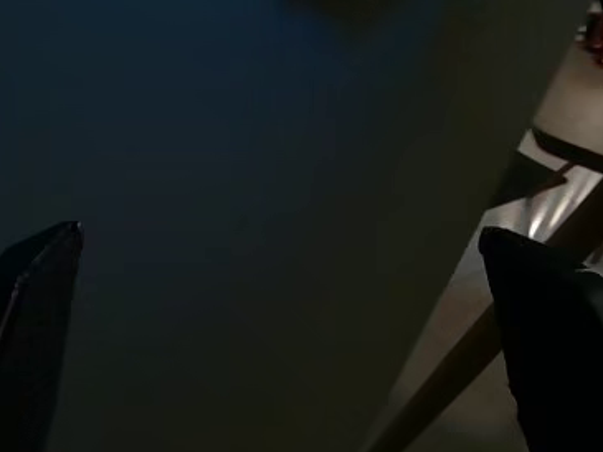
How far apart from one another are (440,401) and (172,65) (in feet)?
2.403

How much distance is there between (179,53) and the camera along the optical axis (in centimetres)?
34.8

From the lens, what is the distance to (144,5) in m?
0.315

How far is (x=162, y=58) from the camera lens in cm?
34.2

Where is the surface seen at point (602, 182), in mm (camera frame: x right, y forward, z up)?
(344, 796, 52)

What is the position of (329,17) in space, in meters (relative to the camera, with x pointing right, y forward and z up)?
(0.018, 0.408, 0.130)

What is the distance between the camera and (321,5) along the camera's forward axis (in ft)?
1.306

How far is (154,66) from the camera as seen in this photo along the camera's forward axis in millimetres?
342

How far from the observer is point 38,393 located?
0.274 feet

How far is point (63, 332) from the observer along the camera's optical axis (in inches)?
3.75

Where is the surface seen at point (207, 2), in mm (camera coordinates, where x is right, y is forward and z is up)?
(-49, 339, 118)

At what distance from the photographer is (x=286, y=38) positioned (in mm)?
395

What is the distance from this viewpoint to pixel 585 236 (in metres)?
0.840
